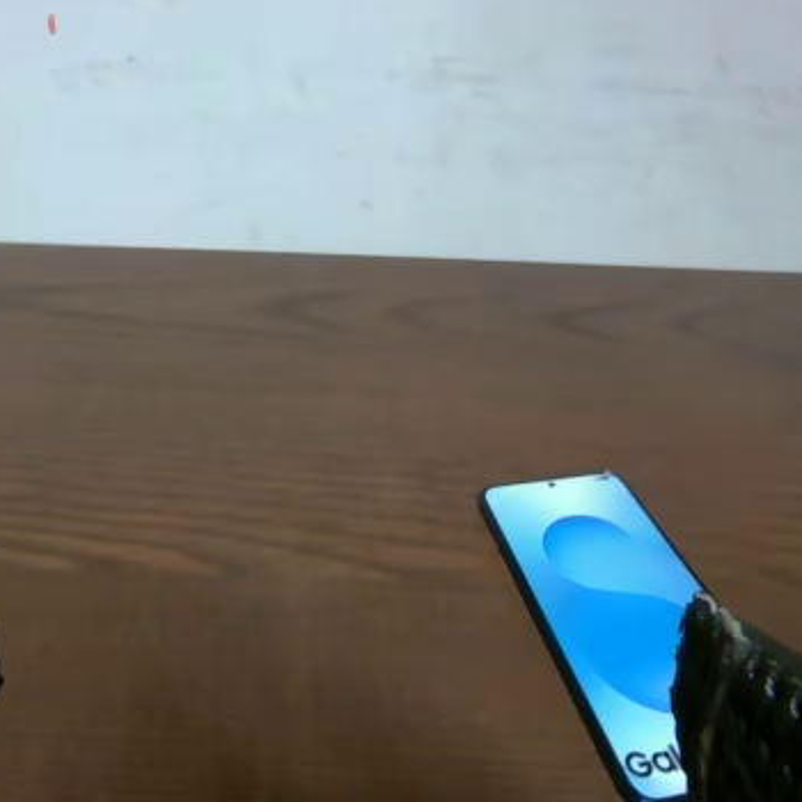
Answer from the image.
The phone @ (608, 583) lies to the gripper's right.
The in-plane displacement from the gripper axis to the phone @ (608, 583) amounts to 11 cm to the right and 14 cm down.
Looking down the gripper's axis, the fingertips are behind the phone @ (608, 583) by 18 cm.
